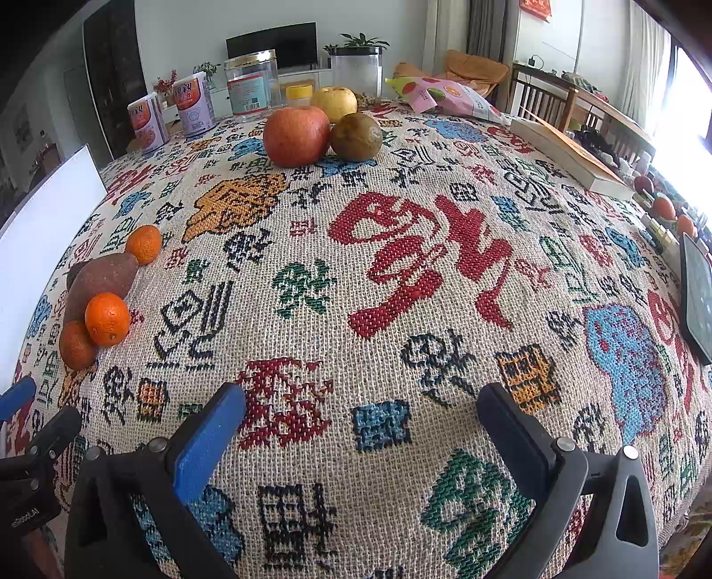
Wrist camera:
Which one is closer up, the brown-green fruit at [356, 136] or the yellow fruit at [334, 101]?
the brown-green fruit
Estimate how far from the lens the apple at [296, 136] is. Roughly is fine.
20 cm
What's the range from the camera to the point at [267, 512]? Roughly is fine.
8 cm
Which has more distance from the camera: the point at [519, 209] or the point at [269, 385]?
the point at [519, 209]
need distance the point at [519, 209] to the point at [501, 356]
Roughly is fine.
15 cm
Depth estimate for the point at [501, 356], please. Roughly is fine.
12 cm
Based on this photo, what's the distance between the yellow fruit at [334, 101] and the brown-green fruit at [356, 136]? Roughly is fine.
15 cm
